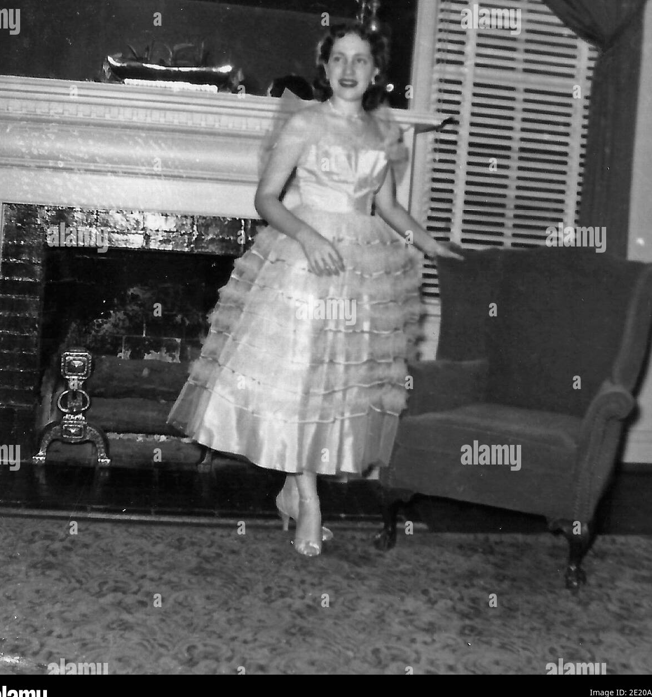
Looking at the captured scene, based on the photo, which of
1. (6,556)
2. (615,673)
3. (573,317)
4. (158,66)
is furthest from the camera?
(158,66)

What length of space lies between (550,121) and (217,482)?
2.68 metres

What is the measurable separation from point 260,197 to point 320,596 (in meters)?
1.32

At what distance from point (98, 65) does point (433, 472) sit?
9.77 ft

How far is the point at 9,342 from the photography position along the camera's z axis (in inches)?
155

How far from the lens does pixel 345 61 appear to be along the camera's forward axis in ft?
8.76

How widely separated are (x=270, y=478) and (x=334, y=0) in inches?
105

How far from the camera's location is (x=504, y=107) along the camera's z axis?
4339 millimetres

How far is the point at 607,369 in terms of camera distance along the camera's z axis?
2898 mm

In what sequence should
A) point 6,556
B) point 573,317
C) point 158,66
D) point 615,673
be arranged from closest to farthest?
point 615,673, point 6,556, point 573,317, point 158,66

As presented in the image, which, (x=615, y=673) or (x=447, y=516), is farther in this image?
(x=447, y=516)

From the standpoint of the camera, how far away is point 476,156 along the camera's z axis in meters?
4.34

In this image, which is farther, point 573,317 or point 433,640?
point 573,317

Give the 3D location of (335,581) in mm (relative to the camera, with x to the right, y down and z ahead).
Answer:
(29, 737, 2492)

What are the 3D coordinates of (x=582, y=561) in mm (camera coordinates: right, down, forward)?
(890, 739, 2734)

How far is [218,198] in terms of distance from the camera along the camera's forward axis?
13.3 feet

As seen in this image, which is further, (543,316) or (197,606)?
(543,316)

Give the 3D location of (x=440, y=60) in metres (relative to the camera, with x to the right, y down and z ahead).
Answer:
(0.63, -1.58, 4.27)

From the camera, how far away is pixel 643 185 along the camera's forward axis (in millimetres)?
4490

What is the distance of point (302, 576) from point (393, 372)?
0.77 m

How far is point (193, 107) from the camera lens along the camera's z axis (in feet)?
12.6

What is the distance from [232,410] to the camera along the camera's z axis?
2668mm

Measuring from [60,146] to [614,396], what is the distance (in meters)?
2.87
